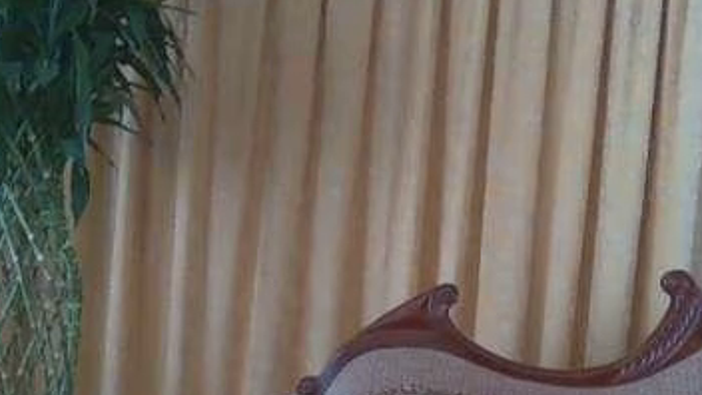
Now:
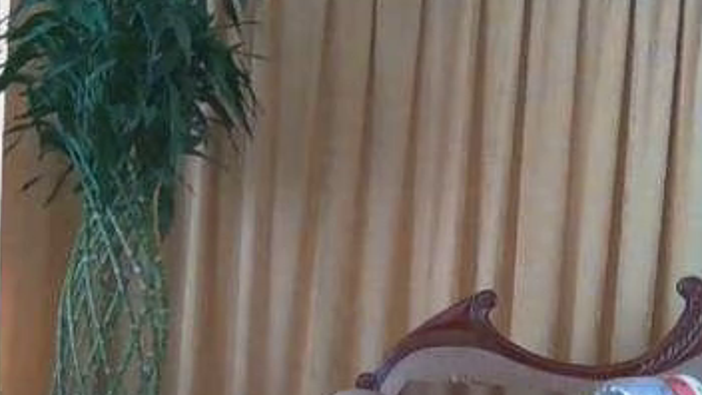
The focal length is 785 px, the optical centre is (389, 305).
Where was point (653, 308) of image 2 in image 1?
[632, 305]
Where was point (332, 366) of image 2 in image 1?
[276, 366]
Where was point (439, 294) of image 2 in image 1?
[396, 286]
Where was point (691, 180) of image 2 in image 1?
[675, 162]
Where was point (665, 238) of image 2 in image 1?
[645, 226]
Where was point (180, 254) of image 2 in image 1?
[106, 238]
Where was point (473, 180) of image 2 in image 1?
[435, 159]
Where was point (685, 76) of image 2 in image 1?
[670, 46]
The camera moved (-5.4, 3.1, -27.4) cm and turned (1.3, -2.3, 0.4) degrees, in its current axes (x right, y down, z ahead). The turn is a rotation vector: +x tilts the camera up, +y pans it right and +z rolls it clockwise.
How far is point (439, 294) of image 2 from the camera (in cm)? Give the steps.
In image 1: (396, 286)
Lens distortion: small
With the camera's turn undone = (396, 286) rotated by (-1.3, 2.3, -0.4) degrees = (427, 304)
Disparity in x = 427 - 439 = -12 px
Pixels from centre = 427 - 389 = 38 px
Depth = (focal length * move right - pixels from centre * move ahead) / disparity = (785 * (-5.4) - 38 * (-27.4)) / (-12) = (-4239 - (-1041.2)) / (-12) = -3197.8 / (-12) = 266.5 cm
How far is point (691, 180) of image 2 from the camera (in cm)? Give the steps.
In image 1: (675, 162)
Lens distortion: small
With the camera's turn undone = (675, 162) rotated by (-1.3, 2.3, -0.4) degrees = (709, 176)
Disparity in x = 709 - 691 = 18 px
Pixels from centre = 709 - 389 = 320 px
Depth = (focal length * move right - pixels from centre * move ahead) / disparity = (785 * (-5.4) - 320 * (-27.4)) / 18 = (-4239 - (-8768)) / 18 = 4529 / 18 = 251.6 cm
